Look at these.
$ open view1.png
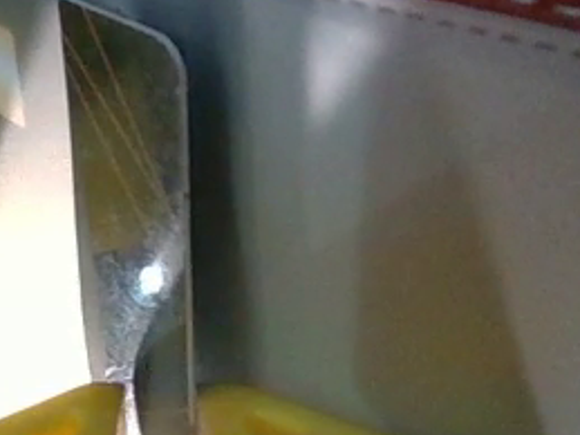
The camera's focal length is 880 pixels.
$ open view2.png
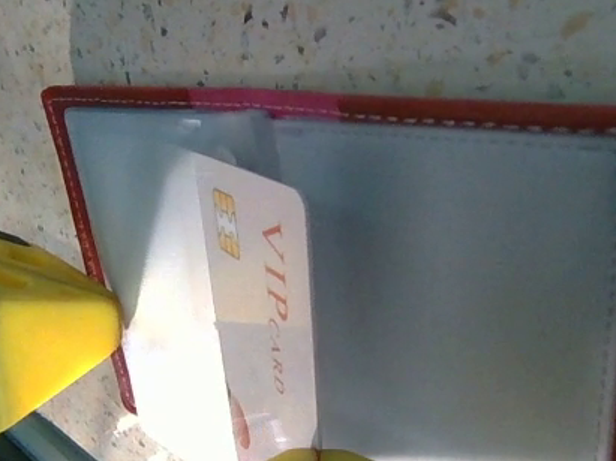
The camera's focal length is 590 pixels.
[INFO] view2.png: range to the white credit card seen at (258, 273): 11.0 cm.
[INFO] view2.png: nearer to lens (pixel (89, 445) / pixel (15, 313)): Pixel (15, 313).
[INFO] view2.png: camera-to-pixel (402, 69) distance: 9.0 cm.
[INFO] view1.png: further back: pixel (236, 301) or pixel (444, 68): Pixel (236, 301).
